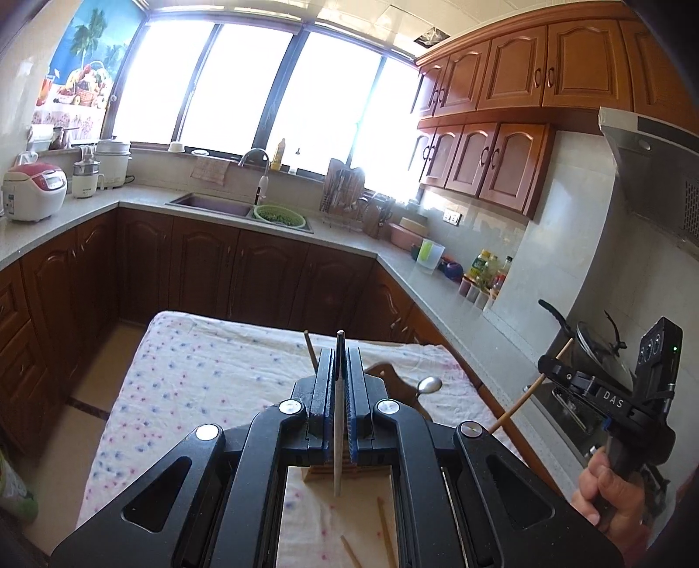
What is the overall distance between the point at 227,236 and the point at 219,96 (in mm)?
1202

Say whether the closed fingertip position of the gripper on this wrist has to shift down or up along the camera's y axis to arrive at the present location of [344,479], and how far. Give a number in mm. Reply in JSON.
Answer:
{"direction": "down", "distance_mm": 250}

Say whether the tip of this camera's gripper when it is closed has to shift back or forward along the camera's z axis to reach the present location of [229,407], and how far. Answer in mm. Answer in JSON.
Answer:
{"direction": "forward", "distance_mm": 254}

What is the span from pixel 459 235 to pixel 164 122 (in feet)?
7.420

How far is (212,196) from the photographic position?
1.563 meters

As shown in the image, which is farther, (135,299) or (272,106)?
(272,106)

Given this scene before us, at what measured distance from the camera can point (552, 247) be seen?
2.436 ft

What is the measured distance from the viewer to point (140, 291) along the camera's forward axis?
1224mm

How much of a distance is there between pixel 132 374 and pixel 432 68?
7.264 feet

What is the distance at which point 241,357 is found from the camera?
50.2 cm

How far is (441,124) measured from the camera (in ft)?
4.537

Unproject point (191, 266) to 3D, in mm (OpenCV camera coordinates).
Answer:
(-745, -103, 1244)

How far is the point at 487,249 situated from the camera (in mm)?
1324

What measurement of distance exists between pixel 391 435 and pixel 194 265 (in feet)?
4.585

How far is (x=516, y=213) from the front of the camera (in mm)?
889

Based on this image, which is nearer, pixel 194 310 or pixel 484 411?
pixel 484 411

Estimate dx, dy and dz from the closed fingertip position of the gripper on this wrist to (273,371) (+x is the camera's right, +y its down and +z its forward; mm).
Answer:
(-122, 129, 366)

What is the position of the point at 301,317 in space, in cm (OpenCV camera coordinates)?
(-19.7, 17.1, 150.4)

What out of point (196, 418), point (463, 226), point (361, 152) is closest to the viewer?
point (196, 418)

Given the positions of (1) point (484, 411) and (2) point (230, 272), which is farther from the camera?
(2) point (230, 272)

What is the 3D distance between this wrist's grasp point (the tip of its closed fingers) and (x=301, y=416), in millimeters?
56

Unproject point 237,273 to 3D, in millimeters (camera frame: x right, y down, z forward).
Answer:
(-506, -67, 1319)

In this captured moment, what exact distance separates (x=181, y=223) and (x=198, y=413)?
1.083m

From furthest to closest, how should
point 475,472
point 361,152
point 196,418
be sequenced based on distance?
point 361,152 → point 196,418 → point 475,472

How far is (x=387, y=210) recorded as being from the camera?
1.715 meters

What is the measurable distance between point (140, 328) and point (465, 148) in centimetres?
213.4

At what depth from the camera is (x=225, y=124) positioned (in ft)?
5.171
